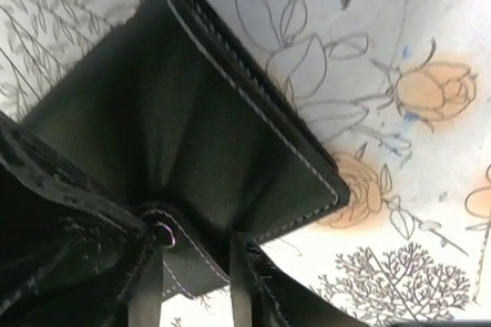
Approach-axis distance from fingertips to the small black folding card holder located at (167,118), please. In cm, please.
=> 1.6
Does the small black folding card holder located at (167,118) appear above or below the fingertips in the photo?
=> above
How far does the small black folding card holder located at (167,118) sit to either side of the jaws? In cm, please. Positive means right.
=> -0.7
